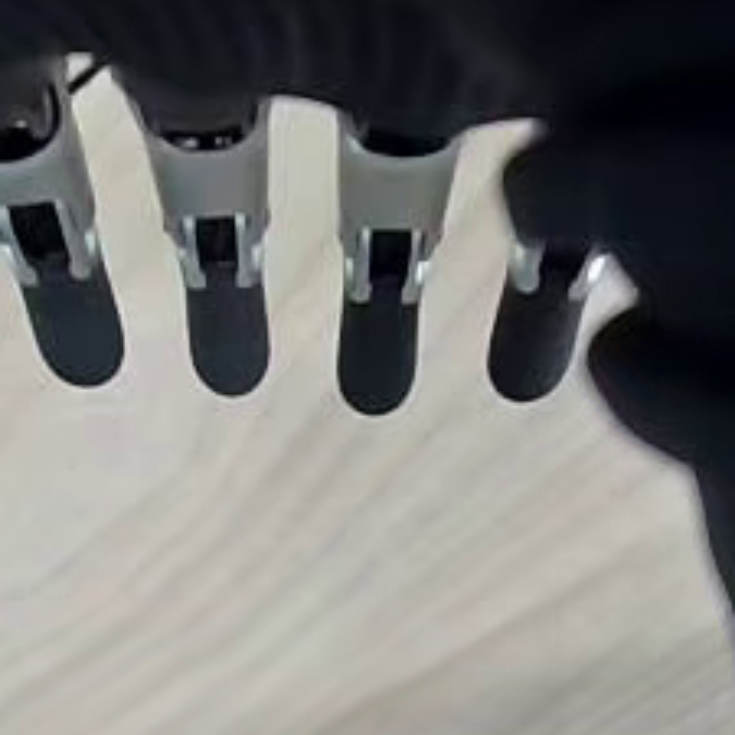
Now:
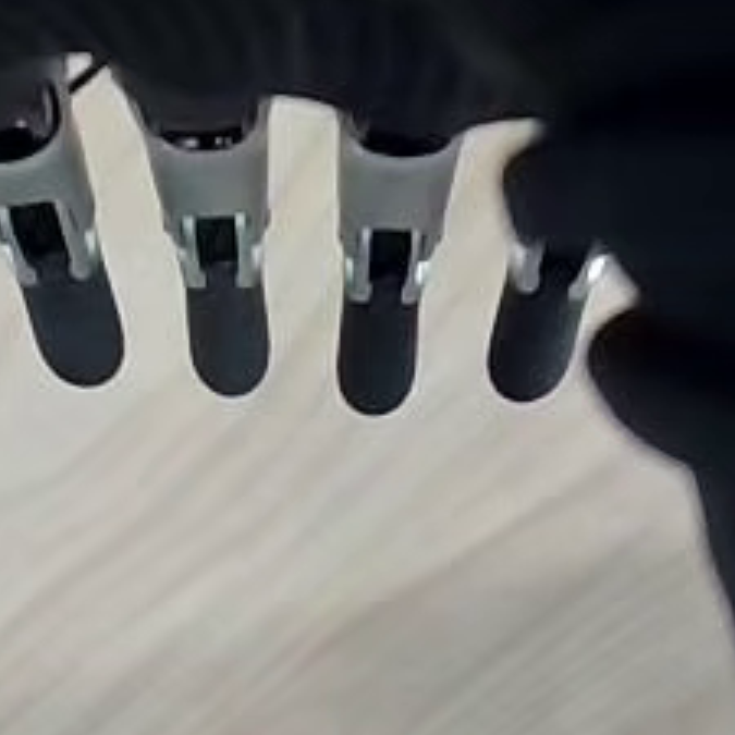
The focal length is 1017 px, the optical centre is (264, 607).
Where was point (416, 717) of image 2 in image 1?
out of view
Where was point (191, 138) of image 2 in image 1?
on the gripper
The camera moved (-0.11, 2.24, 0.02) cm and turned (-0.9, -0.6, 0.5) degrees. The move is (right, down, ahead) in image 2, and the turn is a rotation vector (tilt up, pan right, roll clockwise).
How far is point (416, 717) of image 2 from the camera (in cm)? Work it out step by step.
Match in image 1: out of view, so can't triangulate
Estimated depth ≈ 31.1 cm
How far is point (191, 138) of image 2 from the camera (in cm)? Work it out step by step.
Match in image 1: it moves with the camera, so can't triangulate
Estimated depth ≈ 13.3 cm
